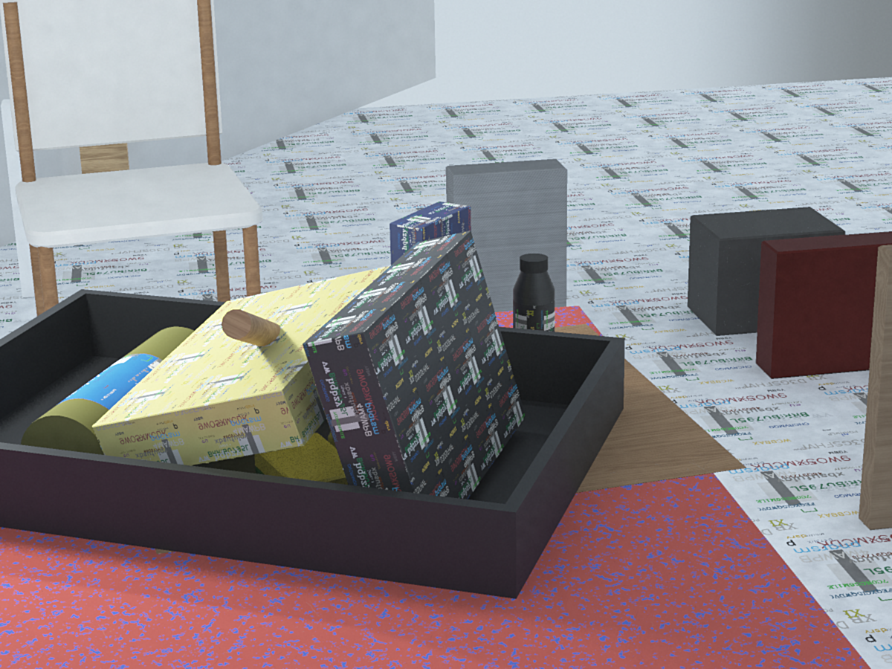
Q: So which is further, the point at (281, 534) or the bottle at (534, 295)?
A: The bottle at (534, 295).
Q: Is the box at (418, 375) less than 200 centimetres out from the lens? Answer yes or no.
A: Yes.
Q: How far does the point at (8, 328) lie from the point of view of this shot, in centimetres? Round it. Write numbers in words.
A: Three hundred ninety-two centimetres.
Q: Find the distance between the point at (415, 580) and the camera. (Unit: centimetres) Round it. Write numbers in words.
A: One hundred thirty-three centimetres.
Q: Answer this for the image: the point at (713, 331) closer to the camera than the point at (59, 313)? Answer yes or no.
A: No.
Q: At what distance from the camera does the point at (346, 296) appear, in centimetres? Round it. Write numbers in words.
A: One hundred fifty-four centimetres.
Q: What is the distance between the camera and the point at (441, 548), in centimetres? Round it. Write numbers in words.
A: One hundred thirty-one centimetres.
